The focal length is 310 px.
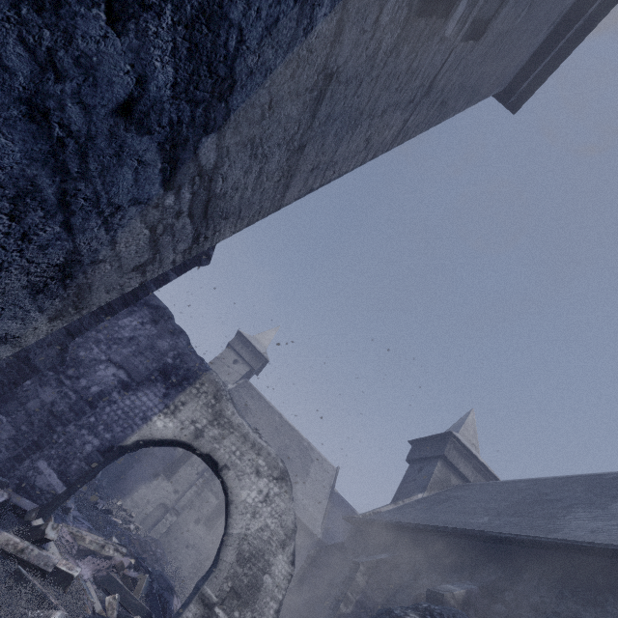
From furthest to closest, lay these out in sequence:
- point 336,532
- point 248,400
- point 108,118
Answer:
point 248,400, point 336,532, point 108,118

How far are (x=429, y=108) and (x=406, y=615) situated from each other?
312 inches

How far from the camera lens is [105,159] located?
4.30ft

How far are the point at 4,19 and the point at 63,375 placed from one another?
7.40 metres

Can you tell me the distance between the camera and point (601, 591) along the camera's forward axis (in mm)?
6531

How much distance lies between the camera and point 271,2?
4.47 ft

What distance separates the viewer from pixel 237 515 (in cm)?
593

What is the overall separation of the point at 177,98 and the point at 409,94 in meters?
3.07

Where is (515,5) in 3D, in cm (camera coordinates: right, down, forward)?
(266, -391, 398)

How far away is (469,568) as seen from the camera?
9.27 m

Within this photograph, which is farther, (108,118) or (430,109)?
(430,109)

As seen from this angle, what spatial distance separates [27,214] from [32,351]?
414cm

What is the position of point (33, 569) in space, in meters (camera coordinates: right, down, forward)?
(-3.80, 3.59, 4.26)

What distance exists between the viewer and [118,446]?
6.05 meters

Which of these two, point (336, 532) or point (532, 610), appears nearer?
point (532, 610)

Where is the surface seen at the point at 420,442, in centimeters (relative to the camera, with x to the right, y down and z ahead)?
(812, 973, 2248)

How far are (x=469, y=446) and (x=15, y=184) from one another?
25067mm

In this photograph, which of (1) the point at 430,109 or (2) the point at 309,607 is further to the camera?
(2) the point at 309,607

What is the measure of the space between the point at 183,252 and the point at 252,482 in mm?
5680

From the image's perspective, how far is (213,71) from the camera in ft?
4.58

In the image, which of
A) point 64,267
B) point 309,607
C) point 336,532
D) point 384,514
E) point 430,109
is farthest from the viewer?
point 336,532

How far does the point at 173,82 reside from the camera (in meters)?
1.29

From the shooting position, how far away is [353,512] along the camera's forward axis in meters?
27.8
